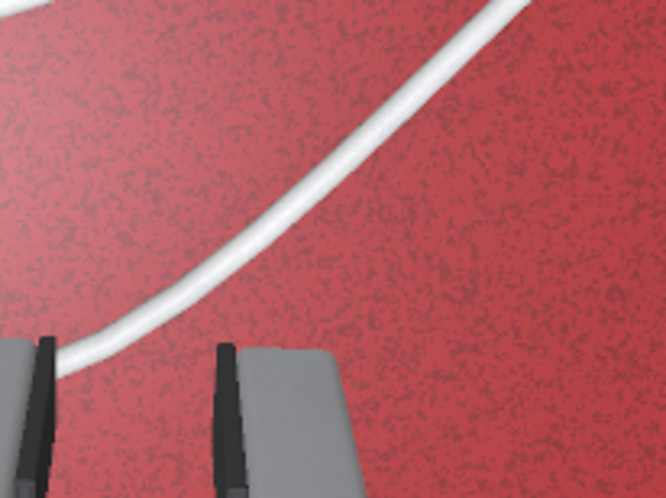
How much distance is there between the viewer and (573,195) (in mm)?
251

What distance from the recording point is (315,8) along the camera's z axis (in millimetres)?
233

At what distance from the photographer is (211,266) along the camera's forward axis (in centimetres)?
23.4

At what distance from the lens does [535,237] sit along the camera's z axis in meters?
0.25

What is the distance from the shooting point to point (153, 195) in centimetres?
23.4

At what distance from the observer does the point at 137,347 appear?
0.787 feet

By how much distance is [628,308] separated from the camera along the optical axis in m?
0.26
